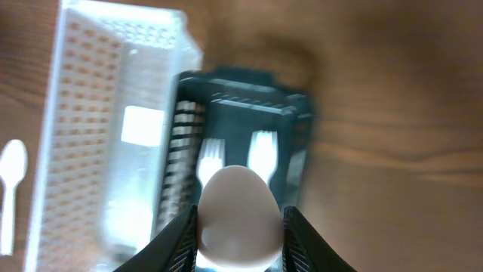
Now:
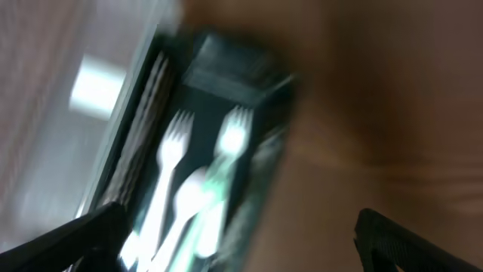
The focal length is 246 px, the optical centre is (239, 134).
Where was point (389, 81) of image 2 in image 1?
[445, 57]
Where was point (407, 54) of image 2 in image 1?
[469, 17]
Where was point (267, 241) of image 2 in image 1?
hidden
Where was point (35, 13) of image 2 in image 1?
[87, 67]
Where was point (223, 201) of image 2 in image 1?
hidden
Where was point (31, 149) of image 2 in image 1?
[106, 182]
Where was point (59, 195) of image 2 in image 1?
[133, 217]
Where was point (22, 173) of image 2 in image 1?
[103, 202]
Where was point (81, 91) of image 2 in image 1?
[132, 127]
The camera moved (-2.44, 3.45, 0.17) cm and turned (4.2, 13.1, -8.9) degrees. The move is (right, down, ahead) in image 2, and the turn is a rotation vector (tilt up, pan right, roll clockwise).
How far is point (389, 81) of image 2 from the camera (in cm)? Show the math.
Match in image 1: (445, 57)
Lens distortion: small
Without the rotation = (445, 57) rotated by (-4.2, -13.1, 8.9) degrees = (368, 109)
Shift in y = 109 - 81 = 28 px
Pixels from centre = 109 - 134 = -25 px
Depth = (focal length * move down - pixels from centre * move ahead) / shift = (246 * 3.45 - (-25) * 0.17) / 28 = (848.7 - (-4.25)) / 28 = 852.95 / 28 = 30.5 cm
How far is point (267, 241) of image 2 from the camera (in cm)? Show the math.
Match in image 1: hidden, so can't triangulate
Depth: about 28.4 cm
